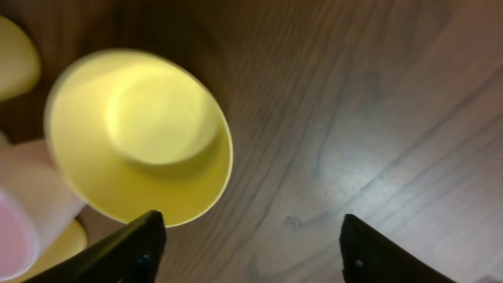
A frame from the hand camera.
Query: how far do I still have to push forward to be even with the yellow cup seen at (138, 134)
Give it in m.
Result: That'd be 0.115 metres.
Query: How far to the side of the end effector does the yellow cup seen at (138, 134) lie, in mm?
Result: That's 89 millimetres to the left.
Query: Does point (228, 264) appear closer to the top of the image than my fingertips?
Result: No.
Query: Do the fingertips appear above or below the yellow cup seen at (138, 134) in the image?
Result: In the image, the fingertips are below the yellow cup seen at (138, 134).
